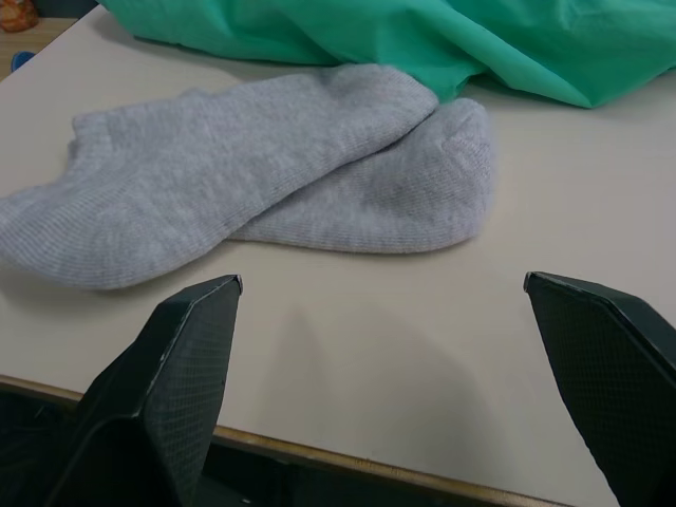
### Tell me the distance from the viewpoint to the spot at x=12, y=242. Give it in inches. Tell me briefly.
5.5 inches or so.

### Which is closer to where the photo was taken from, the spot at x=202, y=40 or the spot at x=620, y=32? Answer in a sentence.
The spot at x=620, y=32 is nearer.

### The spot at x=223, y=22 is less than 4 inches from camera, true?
no

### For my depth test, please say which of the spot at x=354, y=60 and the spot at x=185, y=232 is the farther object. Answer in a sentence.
The spot at x=354, y=60 is the more distant one.

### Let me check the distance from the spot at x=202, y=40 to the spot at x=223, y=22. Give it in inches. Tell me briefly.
~1.0 inches

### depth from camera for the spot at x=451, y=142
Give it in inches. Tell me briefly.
Estimated at 6.1 inches.

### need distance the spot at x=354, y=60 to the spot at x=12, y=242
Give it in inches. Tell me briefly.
About 7.2 inches, straight-line.

